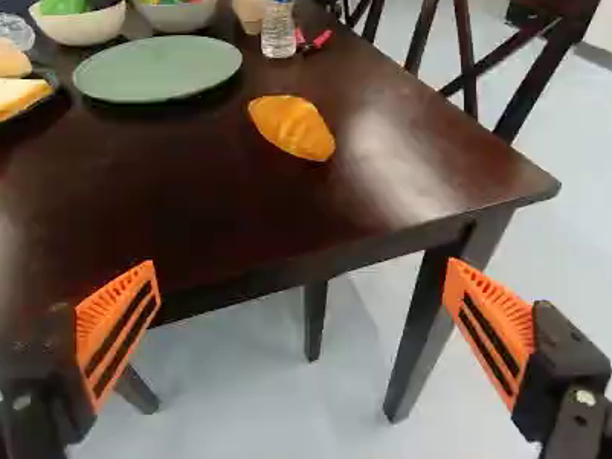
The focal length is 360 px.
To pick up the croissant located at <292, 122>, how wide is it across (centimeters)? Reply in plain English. 6.3 cm or so.
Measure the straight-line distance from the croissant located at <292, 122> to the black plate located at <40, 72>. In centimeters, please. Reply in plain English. Looks like 45.6 cm.
